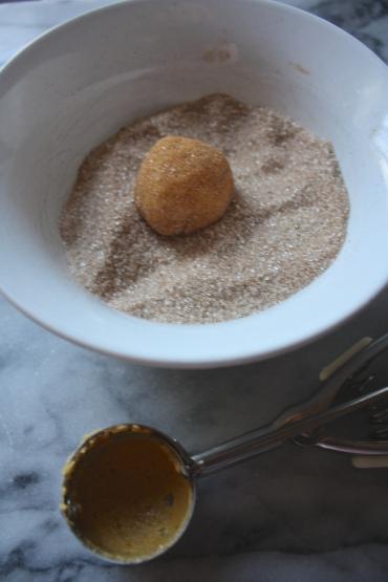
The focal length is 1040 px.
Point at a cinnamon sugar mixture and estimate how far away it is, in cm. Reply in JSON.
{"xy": [223, 252], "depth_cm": 38.2}
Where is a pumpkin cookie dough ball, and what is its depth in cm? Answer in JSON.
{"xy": [182, 186], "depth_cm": 38.1}
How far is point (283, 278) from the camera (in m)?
0.367
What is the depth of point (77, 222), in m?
0.386
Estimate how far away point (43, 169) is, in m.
0.386
